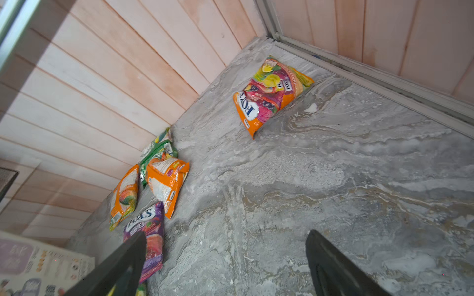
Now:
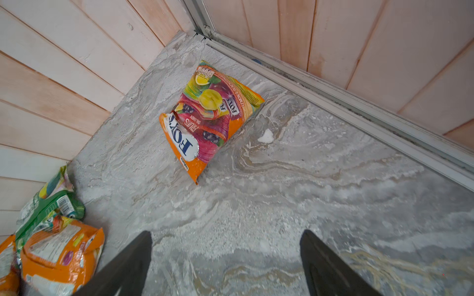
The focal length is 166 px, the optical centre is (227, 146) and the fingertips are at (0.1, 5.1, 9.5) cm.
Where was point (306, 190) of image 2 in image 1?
[338, 145]
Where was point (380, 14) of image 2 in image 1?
[414, 8]
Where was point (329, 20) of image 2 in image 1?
[376, 17]
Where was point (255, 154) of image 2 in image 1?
[300, 120]
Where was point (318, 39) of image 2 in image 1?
[369, 32]
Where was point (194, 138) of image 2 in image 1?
[256, 104]
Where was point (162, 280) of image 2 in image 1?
[221, 196]
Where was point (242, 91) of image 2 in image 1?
[297, 75]
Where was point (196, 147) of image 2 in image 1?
[257, 111]
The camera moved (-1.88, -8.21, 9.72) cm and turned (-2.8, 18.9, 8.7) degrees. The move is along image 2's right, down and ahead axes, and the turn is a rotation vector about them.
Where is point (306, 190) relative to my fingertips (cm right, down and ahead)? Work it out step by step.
In image 1: (338, 145)
Lens distortion: small
With the camera's turn undone = (338, 145) rotated by (2.8, -18.9, -8.7) degrees = (270, 127)
Disparity in y = 127 - 190 = -63 px
Pixels from centre = 127 - 146 = -19 px
Depth = (focal length * move down - pixels from centre * move ahead) / disparity = (166 * (-8.21) - (-19) * 9.72) / (-63) = (-1362.86 - (-184.68)) / (-63) = -1178.18 / (-63) = 18.7 cm
Right of the camera: about 9.0 cm
Down from the camera: about 4.7 cm
From the fingertips = (right, down, depth) - fingertips = (9.0, 4.7, 18.7) - (0.1, 5.1, 9.5) = (8.9, -0.4, 9.2) cm
Is that point where the fingertips would close? no
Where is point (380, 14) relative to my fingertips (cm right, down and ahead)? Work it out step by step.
In image 1: (414, 8)
Lens distortion: small
With the camera's turn undone = (414, 8) rotated by (2.8, -18.9, -8.7) degrees = (308, 10)
Disparity in x = 308 - 380 = -72 px
Pixels from centre = 308 - 227 = 81 px
Depth = (focal length * move right - pixels from centre * move ahead) / disparity = (166 * (-1.88) - 81 * 9.72) / (-72) = (-312.08 - 787.32) / (-72) = -1099.4 / (-72) = 15.3 cm
Right of the camera: about 14.2 cm
Down from the camera: about -11.3 cm
From the fingertips = (right, down, depth) - fingertips = (14.2, -11.3, 15.3) - (0.1, 5.1, 9.5) = (14.1, -16.4, 5.8) cm
Is that point where the fingertips would close? no
